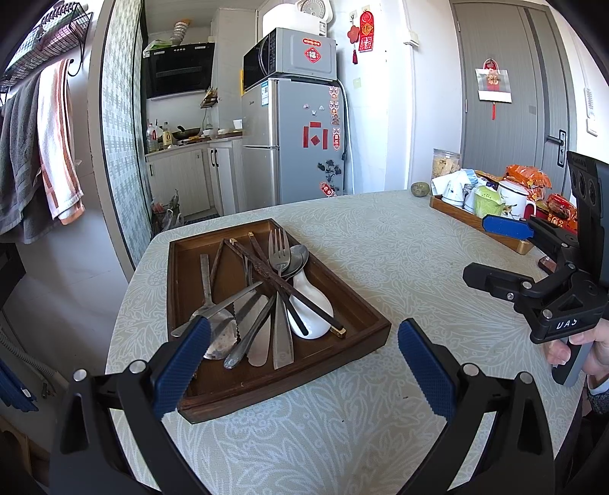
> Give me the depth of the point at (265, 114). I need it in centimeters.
Roughly 84.8cm
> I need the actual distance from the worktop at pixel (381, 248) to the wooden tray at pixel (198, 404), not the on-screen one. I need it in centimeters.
Roughly 32.0cm
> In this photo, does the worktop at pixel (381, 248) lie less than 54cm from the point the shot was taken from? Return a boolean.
True
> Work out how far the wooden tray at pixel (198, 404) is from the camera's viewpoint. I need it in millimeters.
Roughly 118mm
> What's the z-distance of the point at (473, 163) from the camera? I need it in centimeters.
Roughly 121.8cm
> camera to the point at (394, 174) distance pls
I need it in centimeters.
Roughly 100.3cm
